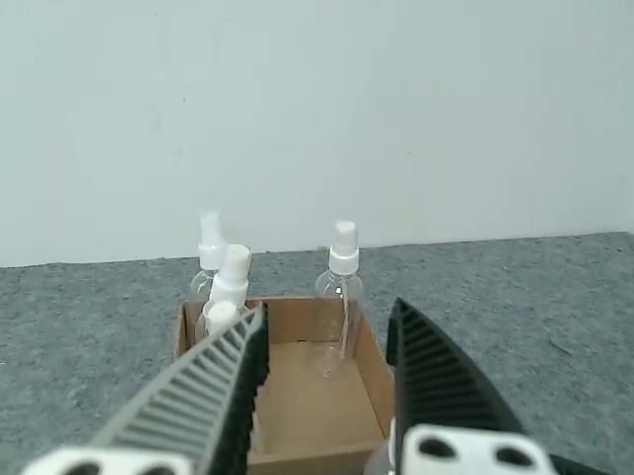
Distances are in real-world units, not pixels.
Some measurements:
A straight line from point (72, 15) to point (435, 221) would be 47.9 centimeters long.
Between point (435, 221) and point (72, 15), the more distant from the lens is point (435, 221).
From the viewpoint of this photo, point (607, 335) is 48.2 centimeters away.
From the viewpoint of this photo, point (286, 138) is 49.6 centimeters away.
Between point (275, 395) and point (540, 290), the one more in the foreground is point (275, 395).
